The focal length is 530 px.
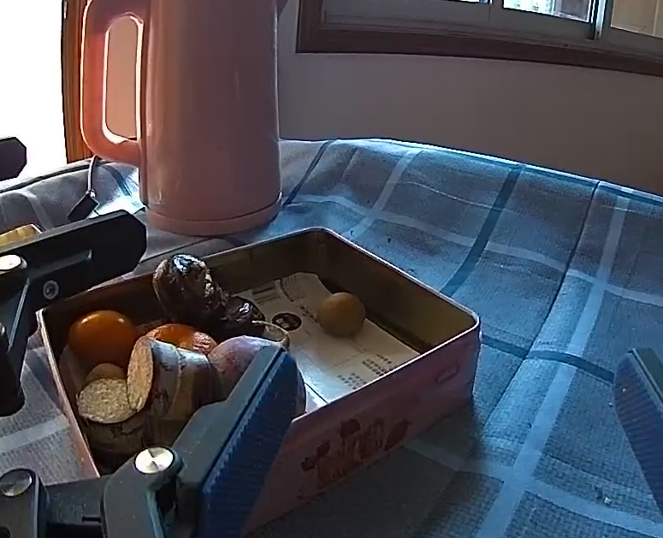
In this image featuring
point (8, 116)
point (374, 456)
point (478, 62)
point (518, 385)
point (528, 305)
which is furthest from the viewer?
point (478, 62)

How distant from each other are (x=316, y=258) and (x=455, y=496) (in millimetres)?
197

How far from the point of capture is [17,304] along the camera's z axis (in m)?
0.107

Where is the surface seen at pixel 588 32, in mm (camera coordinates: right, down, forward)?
(877, -835, 1548)

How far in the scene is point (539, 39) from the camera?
1.422 m

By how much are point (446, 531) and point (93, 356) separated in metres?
0.193

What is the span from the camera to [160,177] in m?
0.449

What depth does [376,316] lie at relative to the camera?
33.4cm

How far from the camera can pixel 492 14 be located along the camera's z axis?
1353 mm

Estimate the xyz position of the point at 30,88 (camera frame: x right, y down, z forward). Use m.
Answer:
(-0.689, -0.361, 0.975)

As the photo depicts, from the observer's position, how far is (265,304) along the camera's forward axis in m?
0.346

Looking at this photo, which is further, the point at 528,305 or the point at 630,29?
the point at 630,29

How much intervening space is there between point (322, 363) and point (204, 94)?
0.824 ft

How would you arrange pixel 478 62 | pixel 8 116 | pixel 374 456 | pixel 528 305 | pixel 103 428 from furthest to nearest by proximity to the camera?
pixel 478 62, pixel 8 116, pixel 528 305, pixel 374 456, pixel 103 428

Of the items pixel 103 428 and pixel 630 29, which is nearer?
pixel 103 428

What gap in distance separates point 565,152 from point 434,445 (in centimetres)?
165.0

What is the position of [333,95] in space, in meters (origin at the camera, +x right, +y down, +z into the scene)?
(-0.005, -0.416, 1.226)

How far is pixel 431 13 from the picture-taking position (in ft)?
4.195

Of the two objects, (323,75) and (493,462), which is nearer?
(493,462)

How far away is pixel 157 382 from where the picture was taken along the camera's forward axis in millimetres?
206

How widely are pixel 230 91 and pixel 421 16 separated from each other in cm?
104.4

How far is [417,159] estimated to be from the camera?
0.490 m

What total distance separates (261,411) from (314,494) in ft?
0.435
